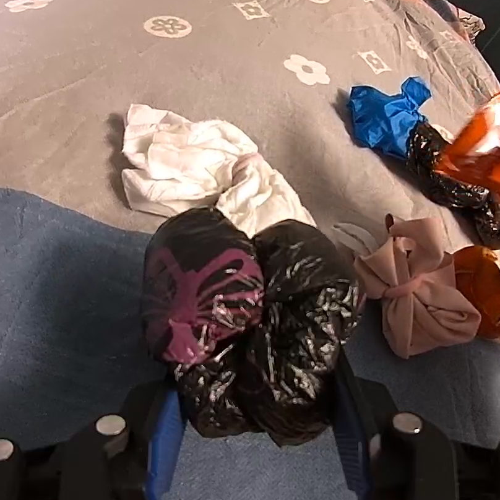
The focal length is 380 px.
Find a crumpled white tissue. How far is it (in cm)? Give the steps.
Location: (189, 166)
Edge pixels: (123, 154), (294, 190)
Size in pixels = sqrt((294 - 123)**2 + (190 - 154)**2) = 175 px
Physical size ~ 9.1 cm
Depth = focal length * physical size / size in pixels = 380 * 9.1 / 175 = 19.8 cm
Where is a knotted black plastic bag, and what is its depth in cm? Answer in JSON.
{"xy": [252, 315], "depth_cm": 9.9}
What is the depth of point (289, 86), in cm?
29.2
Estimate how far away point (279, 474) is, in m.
0.137
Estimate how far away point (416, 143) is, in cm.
27.2
